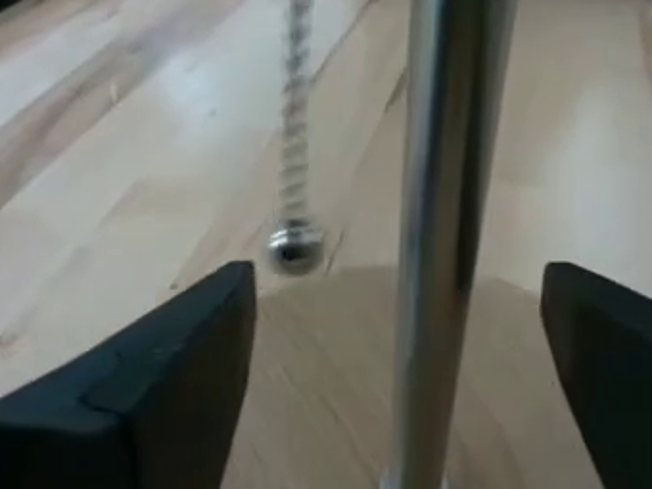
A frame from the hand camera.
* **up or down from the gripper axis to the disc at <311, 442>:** down
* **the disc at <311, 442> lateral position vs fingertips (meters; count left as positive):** 0.020
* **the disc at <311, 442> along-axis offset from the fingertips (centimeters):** 4.7
